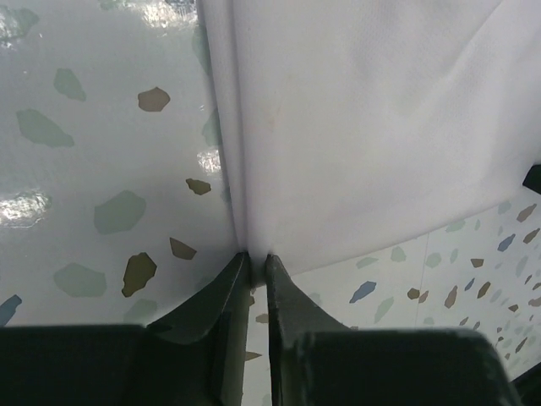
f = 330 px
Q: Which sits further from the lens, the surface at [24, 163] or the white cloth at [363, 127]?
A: white cloth at [363, 127]
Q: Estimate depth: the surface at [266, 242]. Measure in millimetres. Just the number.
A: 149
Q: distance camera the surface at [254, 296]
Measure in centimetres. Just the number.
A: 10.7
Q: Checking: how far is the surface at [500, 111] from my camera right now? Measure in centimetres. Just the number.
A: 17.7
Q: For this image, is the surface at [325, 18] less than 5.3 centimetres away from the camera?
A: Nope
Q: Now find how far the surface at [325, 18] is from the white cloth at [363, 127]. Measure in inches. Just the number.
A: 1.9
